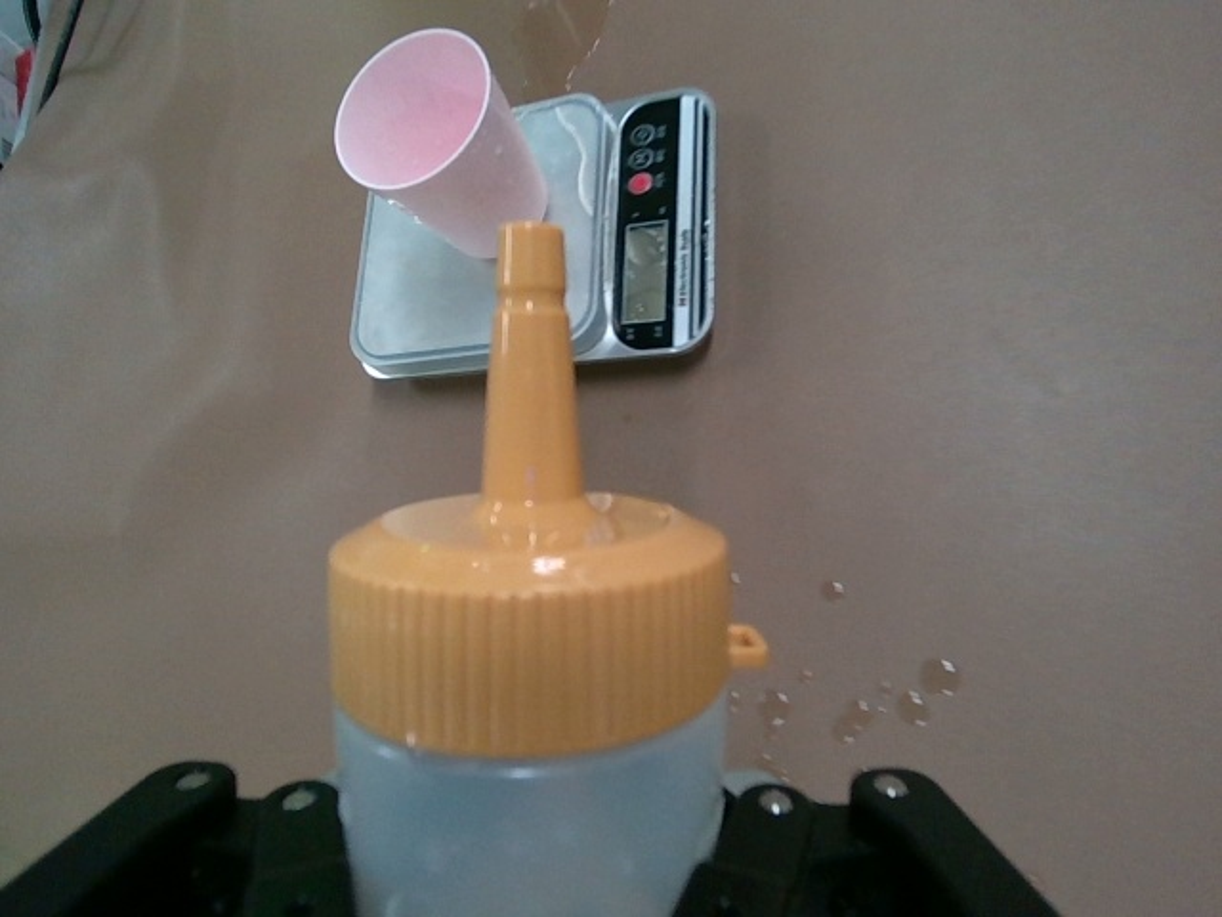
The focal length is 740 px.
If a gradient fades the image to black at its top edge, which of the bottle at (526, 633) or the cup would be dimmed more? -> The cup.
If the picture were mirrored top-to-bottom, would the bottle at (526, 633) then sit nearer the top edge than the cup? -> Yes.
